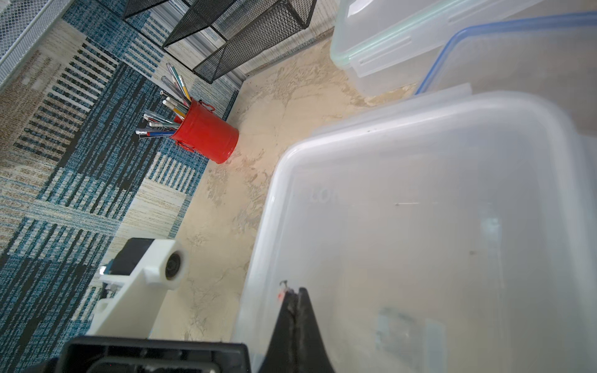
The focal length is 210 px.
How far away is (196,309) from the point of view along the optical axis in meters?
0.36

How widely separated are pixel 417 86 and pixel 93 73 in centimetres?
64.0

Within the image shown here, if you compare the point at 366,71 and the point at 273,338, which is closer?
the point at 273,338

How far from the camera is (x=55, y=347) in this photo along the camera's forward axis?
45.4 centimetres

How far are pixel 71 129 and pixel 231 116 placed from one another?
0.34 metres

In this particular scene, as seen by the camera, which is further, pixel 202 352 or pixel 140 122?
pixel 140 122

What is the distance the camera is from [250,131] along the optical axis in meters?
0.48

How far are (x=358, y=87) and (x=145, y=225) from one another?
59.4 cm

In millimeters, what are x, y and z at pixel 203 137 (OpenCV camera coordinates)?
(-198, -94, 451)

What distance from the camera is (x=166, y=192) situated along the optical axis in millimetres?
578

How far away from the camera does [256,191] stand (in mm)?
376

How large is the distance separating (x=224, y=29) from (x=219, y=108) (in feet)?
0.63

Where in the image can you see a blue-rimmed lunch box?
[516, 48]

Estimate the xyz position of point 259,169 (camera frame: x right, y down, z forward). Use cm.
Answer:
(-6.7, -2.6, 39.4)

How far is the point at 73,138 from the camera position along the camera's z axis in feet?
1.48

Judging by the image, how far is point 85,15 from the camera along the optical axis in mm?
448

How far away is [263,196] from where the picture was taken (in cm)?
35.6

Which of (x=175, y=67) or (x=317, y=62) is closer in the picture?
(x=317, y=62)
